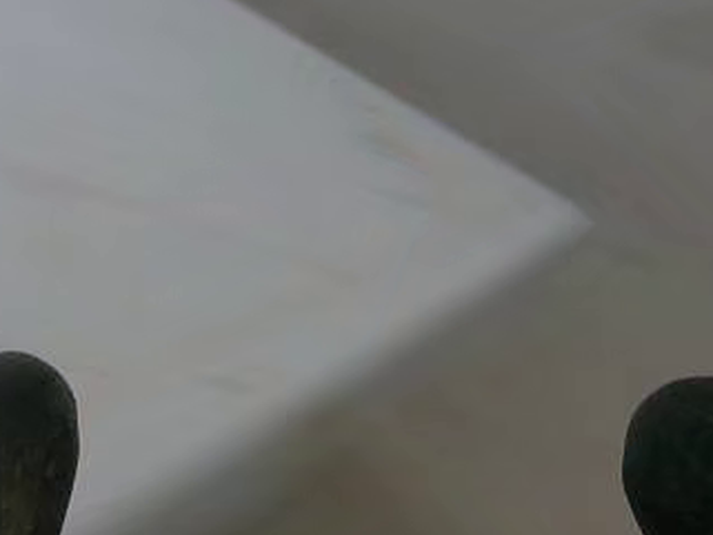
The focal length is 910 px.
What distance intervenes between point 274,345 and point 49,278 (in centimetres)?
7.5

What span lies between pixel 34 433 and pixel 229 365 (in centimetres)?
19.1

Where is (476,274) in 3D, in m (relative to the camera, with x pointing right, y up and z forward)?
(0.057, -0.004, 0.437)

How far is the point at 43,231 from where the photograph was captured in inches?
11.67

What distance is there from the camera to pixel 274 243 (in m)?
0.364

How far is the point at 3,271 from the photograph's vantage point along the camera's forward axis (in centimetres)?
26.7

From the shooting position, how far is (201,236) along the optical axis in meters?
0.341

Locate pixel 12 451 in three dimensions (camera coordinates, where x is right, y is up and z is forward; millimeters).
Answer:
(-31, -17, 79)

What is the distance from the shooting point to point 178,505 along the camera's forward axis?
21.9cm

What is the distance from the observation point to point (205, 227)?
34.9cm

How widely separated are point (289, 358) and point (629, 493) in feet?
0.646

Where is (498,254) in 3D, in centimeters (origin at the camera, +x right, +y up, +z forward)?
(7.4, 0.6, 48.3)

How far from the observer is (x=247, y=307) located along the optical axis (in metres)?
0.310

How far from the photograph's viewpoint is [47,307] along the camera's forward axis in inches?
10.25

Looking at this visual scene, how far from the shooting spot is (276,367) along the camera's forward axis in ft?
0.938

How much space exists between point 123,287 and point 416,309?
0.129m
